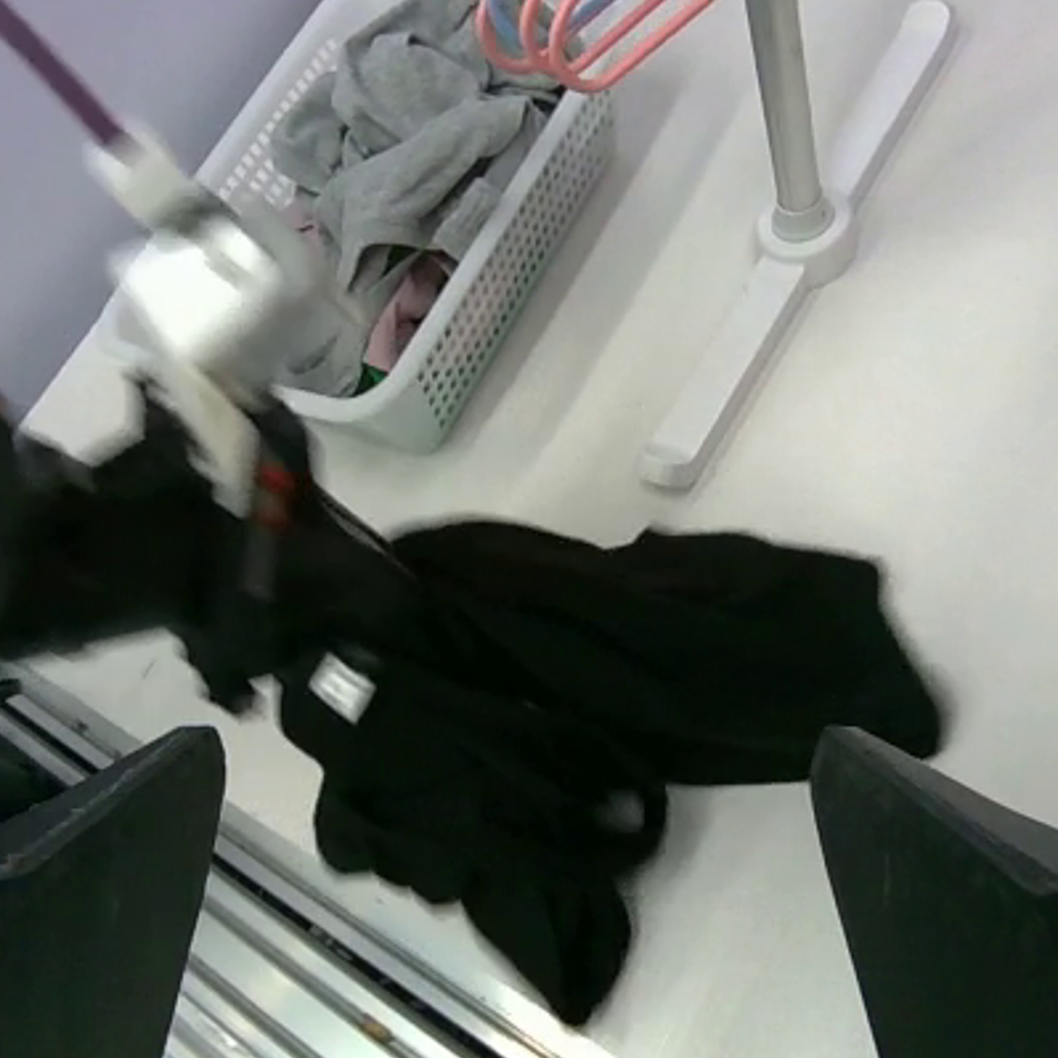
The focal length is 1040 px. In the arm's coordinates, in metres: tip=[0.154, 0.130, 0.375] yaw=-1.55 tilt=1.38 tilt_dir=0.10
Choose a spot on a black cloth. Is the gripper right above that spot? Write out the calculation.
Black cloth: pixel (555, 677)
Where the gripper would land: (827, 1023)
Error right in the image ≈ -0.090 m
Error up in the image ≈ 0.142 m
Image right, in the arm's axes = (cos(yaw), sin(yaw)) = (cos(-1.55), sin(-1.55)) = (0.021, -1.000)
Image up, in the arm's axes = (-sin(yaw), cos(yaw)) = (1.000, 0.021)
Move = error right · image right + error up · image up = -0.090 · (0.021, -1.000) + 0.142 · (1.000, 0.021) = (0.140, 0.093) m
New position = tip + move = (0.154, 0.130) + (0.140, 0.093) = (0.294, 0.223) m
Distance to move = √(0.140² + 0.093²) = 0.168 m
Lined up (within 0.02 m)? 0.168 ≥ 0.02, so no
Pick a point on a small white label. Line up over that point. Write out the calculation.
Small white label: pixel (343, 690)
Where the gripper would land: (827, 1023)
Error right in the image ≈ -0.150 m
Error up in the image ≈ 0.112 m
Image right, in the arm's axes = (cos(yaw), sin(yaw)) = (cos(-1.55), sin(-1.55)) = (0.021, -1.000)
Image up, in the arm's axes = (-sin(yaw), cos(yaw)) = (1.000, 0.021)
Move = error right · image right + error up · image up = -0.150 · (0.021, -1.000) + 0.112 · (1.000, 0.021) = (0.109, 0.152) m
New position = tip + move = (0.154, 0.130) + (0.109, 0.152) = (0.263, 0.282) m
Distance to move = √(0.109² + 0.152²) = 0.187 m
Lined up before the move (within 0.02 m)? 0.187 ≥ 0.02, so no
